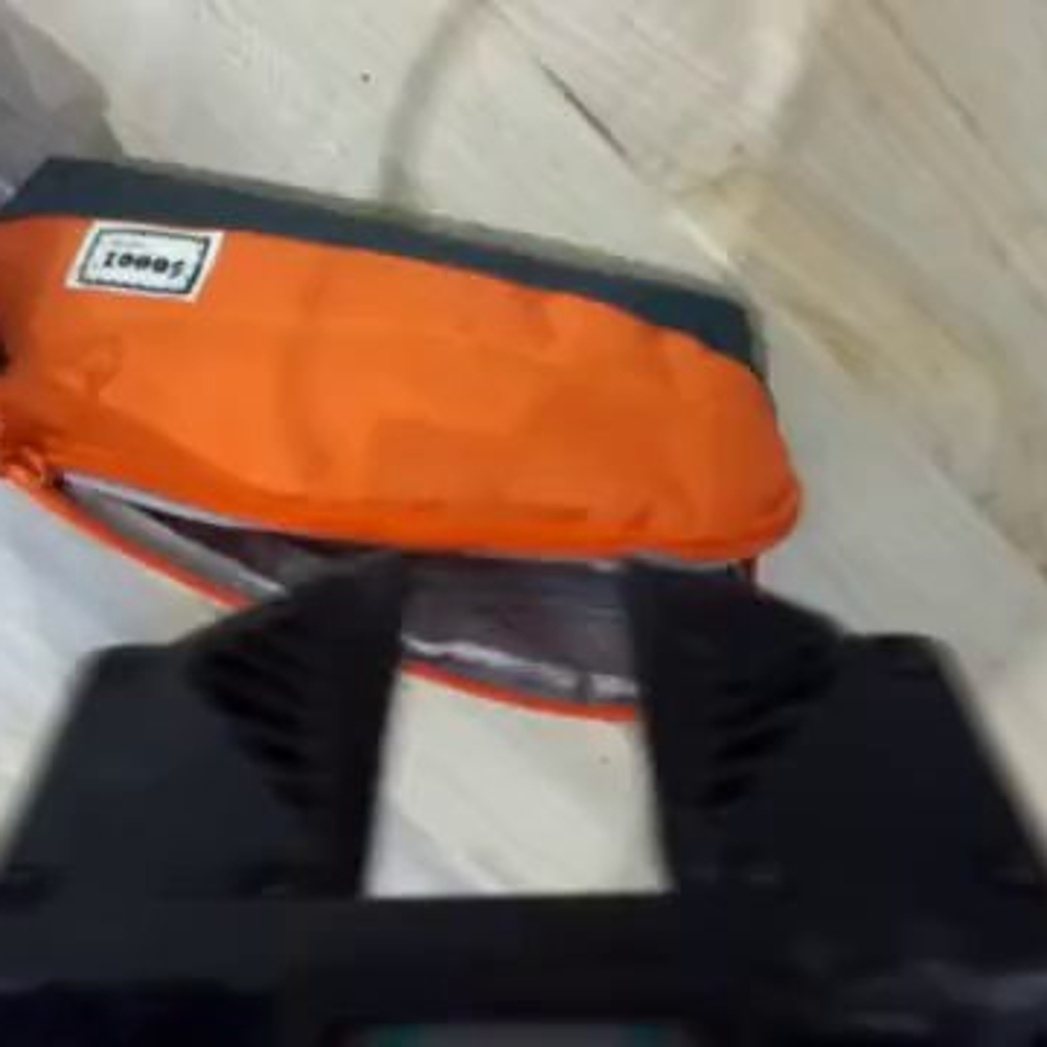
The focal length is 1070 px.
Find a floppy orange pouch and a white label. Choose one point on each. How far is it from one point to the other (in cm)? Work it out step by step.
Floppy orange pouch: pixel (315, 382), depth ≈ 24.4 cm
White label: pixel (141, 260), depth ≈ 26.6 cm
Gap across the image ≈ 5.8 cm
Depth gap = 26.6 - 24.4 = 2.2 cm
Straight-line distance = sqrt(gap across the image^2 + depth gap^2) = sqrt(5.8^2 + 2.2^2) = 6.2 cm
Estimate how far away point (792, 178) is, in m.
0.270
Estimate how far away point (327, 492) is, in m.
0.236
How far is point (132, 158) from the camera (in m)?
0.302
